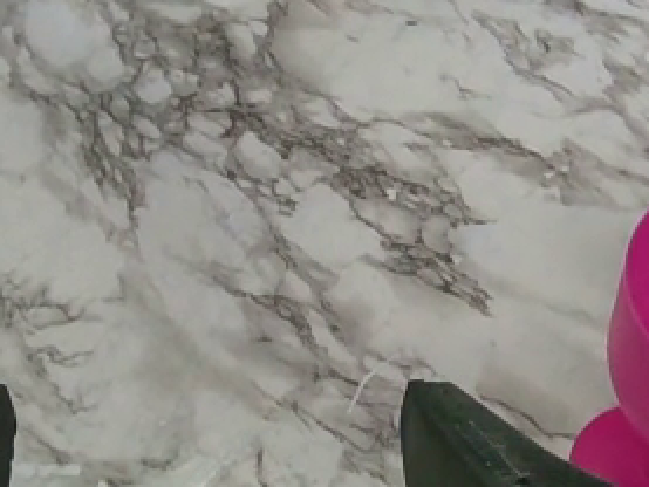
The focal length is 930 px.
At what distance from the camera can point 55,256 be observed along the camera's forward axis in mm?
515

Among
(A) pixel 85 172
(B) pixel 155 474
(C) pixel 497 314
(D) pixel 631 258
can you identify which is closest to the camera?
(D) pixel 631 258

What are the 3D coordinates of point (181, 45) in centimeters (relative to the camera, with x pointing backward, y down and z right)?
(-60.5, -12.9, -9.4)

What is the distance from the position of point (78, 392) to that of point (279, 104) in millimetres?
216

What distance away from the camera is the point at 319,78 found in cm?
57.7

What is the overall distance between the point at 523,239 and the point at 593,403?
97mm

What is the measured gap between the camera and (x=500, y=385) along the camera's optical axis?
1.475 ft

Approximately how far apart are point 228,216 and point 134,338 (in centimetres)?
9.0

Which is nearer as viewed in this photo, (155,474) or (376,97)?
(155,474)

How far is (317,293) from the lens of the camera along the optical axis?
1.597 ft

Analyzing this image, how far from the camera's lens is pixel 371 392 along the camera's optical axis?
1.483 feet

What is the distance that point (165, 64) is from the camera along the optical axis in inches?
23.52

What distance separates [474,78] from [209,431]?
268 millimetres

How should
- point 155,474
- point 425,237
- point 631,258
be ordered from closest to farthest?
point 631,258 → point 155,474 → point 425,237

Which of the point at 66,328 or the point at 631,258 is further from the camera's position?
the point at 66,328

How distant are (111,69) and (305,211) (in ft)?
0.591

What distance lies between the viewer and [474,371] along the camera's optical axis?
455 mm

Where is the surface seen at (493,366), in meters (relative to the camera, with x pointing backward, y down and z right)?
(-0.456, 0.060, 0.081)

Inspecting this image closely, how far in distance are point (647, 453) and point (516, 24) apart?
0.286m

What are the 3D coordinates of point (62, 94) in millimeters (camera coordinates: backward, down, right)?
(-589, -96, -170)

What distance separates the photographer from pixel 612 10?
23.19 inches

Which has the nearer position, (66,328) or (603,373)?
(603,373)

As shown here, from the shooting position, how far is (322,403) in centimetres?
45.1
